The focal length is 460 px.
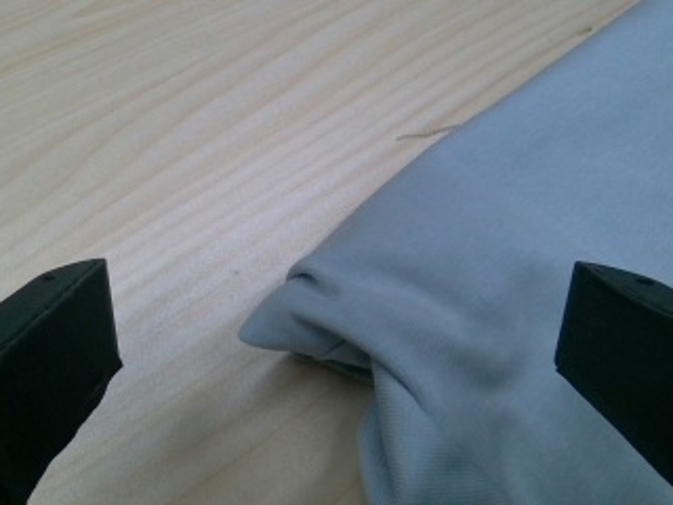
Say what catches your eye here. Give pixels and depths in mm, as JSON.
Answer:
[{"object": "cloth", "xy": [322, 327], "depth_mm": 98}]

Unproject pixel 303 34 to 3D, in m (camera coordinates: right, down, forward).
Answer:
(-0.014, -0.089, 0.186)

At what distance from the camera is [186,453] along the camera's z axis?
0.110 m

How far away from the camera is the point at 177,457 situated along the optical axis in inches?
4.31

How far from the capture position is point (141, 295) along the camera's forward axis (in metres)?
0.128

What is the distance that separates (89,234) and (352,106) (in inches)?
3.98

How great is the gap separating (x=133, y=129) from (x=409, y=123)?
9.8 centimetres

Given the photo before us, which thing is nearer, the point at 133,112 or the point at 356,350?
the point at 356,350

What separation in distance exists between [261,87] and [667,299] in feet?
0.465

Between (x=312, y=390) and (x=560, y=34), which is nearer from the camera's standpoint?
(x=312, y=390)

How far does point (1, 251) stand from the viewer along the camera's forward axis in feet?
0.424

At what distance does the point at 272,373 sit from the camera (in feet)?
0.397

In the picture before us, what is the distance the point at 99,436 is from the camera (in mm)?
109

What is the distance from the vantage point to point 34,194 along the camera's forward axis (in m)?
0.139

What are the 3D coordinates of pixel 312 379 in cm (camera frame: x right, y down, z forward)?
(-0.7, 3.4, 12.1)

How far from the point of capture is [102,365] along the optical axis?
0.078m

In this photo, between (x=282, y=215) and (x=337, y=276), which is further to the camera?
(x=282, y=215)
